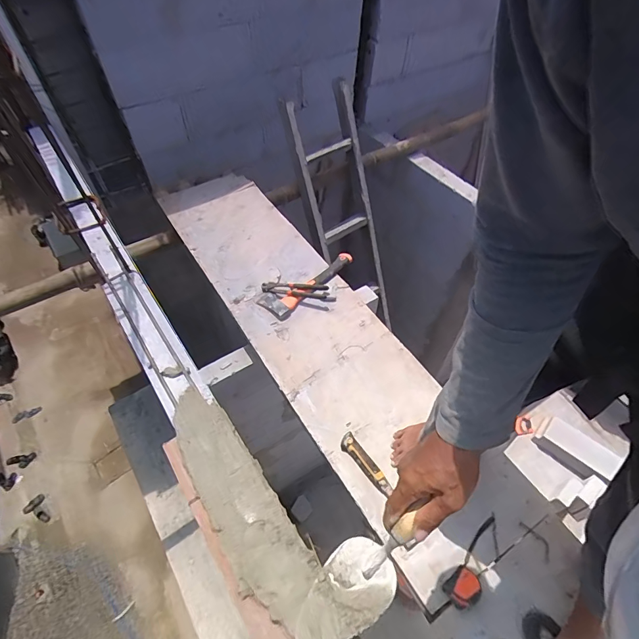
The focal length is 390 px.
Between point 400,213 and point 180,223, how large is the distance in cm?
119.4

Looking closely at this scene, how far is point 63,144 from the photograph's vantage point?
65.64 inches

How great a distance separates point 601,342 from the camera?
409 mm

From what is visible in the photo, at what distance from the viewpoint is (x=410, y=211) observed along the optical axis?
217.7cm

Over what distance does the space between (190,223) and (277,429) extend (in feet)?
3.266

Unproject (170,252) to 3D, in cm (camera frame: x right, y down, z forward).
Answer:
(-77.3, -34.7, 202.9)

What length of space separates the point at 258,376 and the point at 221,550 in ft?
2.929

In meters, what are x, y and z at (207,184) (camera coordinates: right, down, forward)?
(-0.473, -0.570, 1.649)

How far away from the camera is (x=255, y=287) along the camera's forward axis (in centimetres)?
131.5

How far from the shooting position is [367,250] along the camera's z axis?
2.022 metres

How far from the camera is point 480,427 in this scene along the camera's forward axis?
390 millimetres

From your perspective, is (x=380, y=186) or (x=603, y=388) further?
(x=380, y=186)

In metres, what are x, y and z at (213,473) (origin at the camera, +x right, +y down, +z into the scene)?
(-0.154, 0.225, 0.571)

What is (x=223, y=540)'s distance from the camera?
20.20 inches

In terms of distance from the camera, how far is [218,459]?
58.1 centimetres

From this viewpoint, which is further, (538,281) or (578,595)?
(578,595)

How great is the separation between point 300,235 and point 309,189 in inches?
15.60

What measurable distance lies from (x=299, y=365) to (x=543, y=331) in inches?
33.36

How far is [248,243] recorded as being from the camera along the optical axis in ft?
4.689

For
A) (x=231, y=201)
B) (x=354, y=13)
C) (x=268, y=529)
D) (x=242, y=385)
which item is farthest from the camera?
(x=354, y=13)

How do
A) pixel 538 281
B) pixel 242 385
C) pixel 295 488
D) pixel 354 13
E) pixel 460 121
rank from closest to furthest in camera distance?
pixel 538 281 → pixel 242 385 → pixel 354 13 → pixel 460 121 → pixel 295 488

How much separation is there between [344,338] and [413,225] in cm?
127.7
